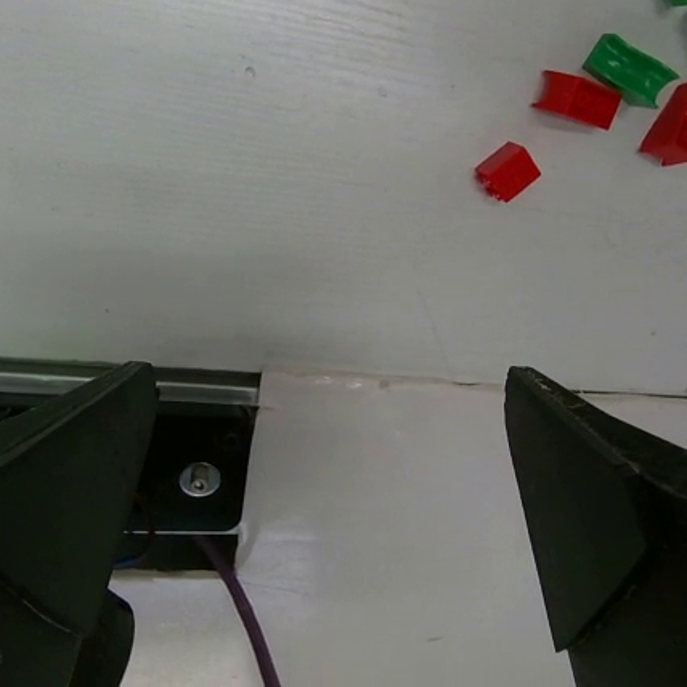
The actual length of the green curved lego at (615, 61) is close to 3.4 centimetres.
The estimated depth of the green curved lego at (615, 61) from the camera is 26.4 centimetres.
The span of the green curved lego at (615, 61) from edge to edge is 1.7 centimetres.
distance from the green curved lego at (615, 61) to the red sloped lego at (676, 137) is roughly 4.4 centimetres
